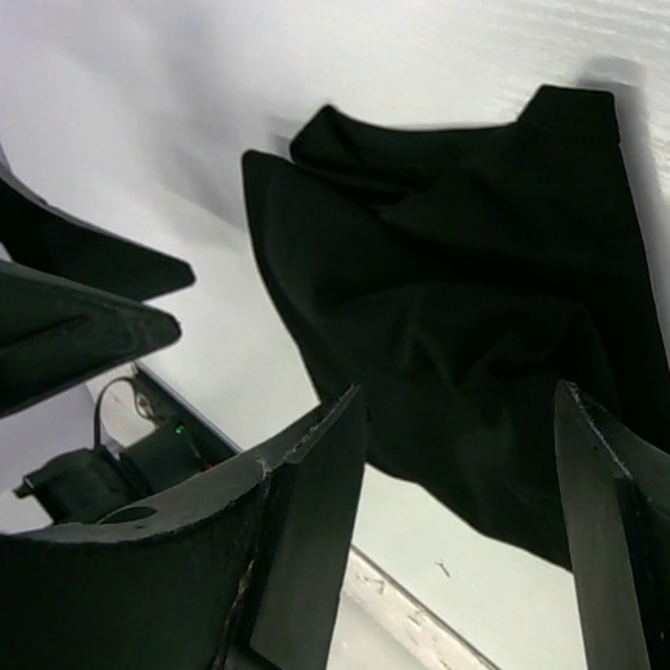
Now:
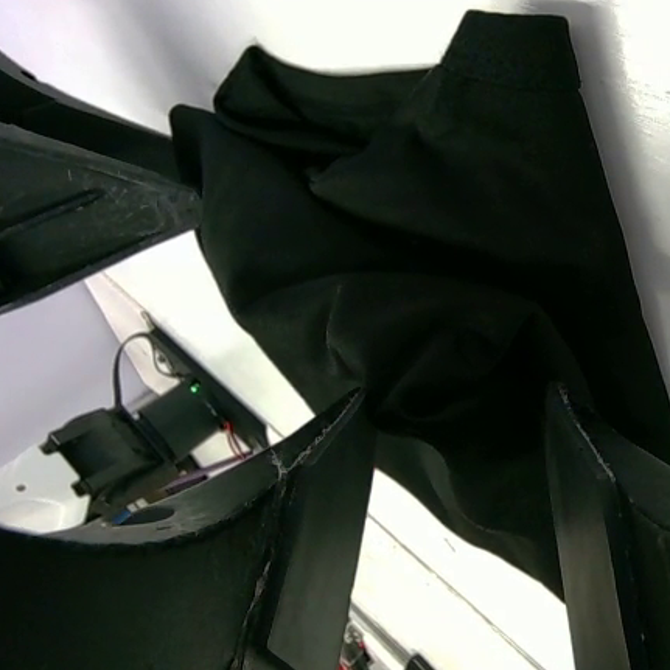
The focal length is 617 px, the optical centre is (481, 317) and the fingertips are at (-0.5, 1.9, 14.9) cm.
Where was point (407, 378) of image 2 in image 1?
[478, 357]
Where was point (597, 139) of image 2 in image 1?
[630, 180]
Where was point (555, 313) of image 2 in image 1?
[589, 313]
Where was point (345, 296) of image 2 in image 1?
[425, 298]
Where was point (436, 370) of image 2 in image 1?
[500, 352]
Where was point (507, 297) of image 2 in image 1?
[554, 299]
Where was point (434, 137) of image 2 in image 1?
[496, 178]
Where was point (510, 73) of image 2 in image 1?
[573, 129]
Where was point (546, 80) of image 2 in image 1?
[598, 135]
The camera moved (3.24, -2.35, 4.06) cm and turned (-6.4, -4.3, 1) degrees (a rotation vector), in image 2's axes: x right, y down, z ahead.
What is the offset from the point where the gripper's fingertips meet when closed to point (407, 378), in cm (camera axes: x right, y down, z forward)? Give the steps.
In image 1: (478, 357)
Lens distortion: small
Without the rotation = (478, 357) rotated by (6.4, 4.3, -1) degrees = (525, 288)
Disparity in x = 525 - 407 = 118 px
Pixels from centre = 525 - 481 = 44 px
Depth = (focal length × move right - pixels from centre × move ahead) / disparity = (617 × 3.24 - 44 × 4.06) / 118 = (1999.08 - 178.64) / 118 = 1820.44 / 118 = 15.4 cm
Right of the camera = (x - centre x) × depth / focal length = (407 - 481) × 15.4 / 617 = -1.8 cm
Down from the camera = (y - centre y) × depth / focal length = (378 - 317) × 15.4 / 617 = 1.5 cm
From the fingertips = (right, down, depth) - fingertips = (-1.8, 1.5, 15.4) - (-0.5, 1.9, 14.9) = (-1.3, -0.4, 0.5) cm
Between the fingers? maybe
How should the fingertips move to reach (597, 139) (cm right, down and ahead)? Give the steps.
In image 1: (630, 180)
Lens distortion: small
Without the rotation = (630, 180) rotated by (6.4, 4.3, -1) degrees = (683, 98)
Disparity in x = 683 - 597 = 86 px
Pixels from centre = 683 - 481 = 202 px
Depth = (focal length × move right - pixels from centre × move ahead) / disparity = (617 × 3.24 - 202 × 4.06) / 86 = (1999.08 - 820.12) / 86 = 1178.96 / 86 = 13.7 cm
Right of the camera = (x - centre x) × depth / focal length = (597 - 481) × 13.7 / 617 = 2.6 cm
Down from the camera = (y - centre y) × depth / focal length = (139 - 317) × 13.7 / 617 = -4.0 cm
From the fingertips = (right, down, depth) - fingertips = (2.6, -4.0, 13.7) - (-0.5, 1.9, 14.9) = (3.1, -5.9, -1.2) cm
Between the fingers? no
